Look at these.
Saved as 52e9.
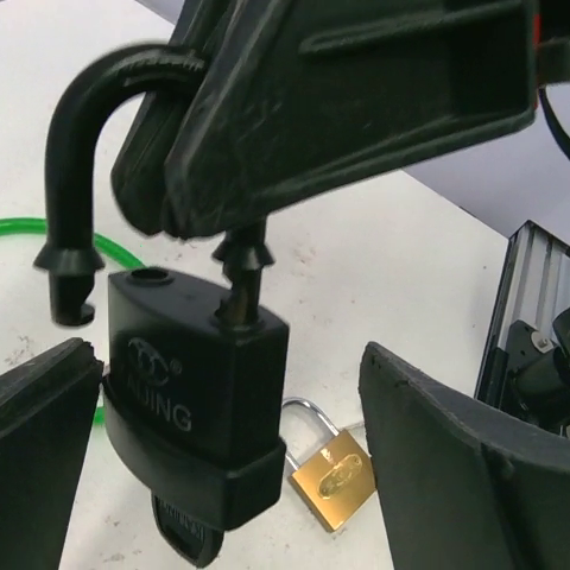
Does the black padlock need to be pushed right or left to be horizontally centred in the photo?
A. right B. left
A
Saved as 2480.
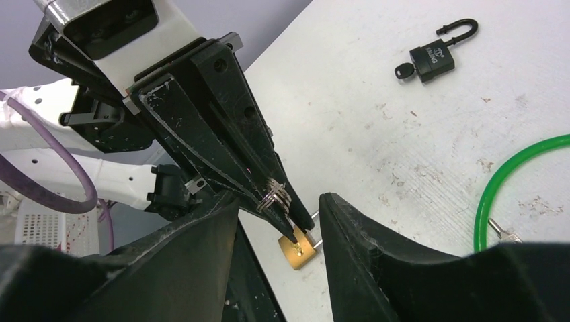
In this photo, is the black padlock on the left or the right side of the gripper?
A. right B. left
A
